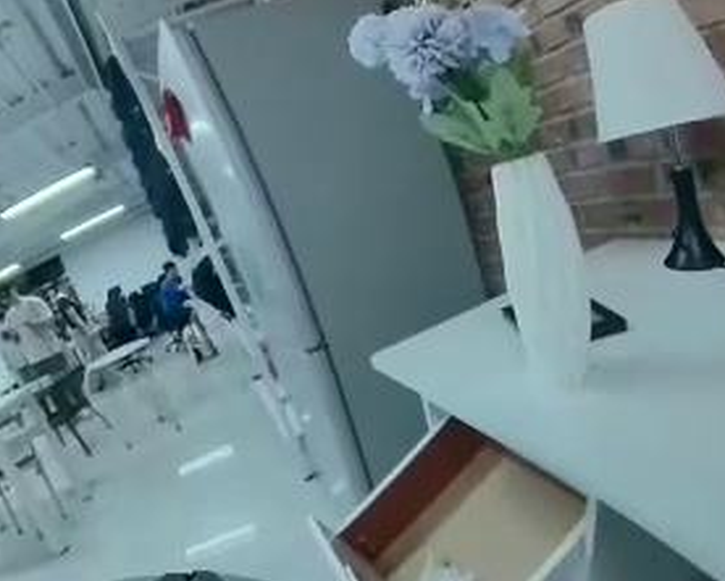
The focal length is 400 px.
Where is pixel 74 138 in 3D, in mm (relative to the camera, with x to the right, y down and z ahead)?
(-2499, -1583, 3037)

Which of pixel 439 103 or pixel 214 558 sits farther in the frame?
pixel 214 558

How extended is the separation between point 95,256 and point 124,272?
1.065 feet

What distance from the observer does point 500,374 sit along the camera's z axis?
1.556ft

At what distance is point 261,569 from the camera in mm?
1086

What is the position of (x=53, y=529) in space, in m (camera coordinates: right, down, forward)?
(-1.383, 1.116, 1.245)

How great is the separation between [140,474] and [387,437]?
65.21 inches

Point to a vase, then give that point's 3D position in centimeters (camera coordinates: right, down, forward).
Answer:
(542, 269), at (15.8, -2.1, 37.0)

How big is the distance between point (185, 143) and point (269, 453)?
4.717ft

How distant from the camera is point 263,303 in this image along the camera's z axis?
3.845ft

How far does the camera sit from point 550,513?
0.510 metres

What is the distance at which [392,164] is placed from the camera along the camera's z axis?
1.036 metres

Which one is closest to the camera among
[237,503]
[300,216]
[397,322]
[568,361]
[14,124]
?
[568,361]

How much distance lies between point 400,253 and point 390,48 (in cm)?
75.3

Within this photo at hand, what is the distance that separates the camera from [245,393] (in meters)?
2.663

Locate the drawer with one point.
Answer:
(495, 519)

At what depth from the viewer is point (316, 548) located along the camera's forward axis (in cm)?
115.5

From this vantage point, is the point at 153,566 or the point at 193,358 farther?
the point at 193,358

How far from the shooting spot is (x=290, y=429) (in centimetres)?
149.4
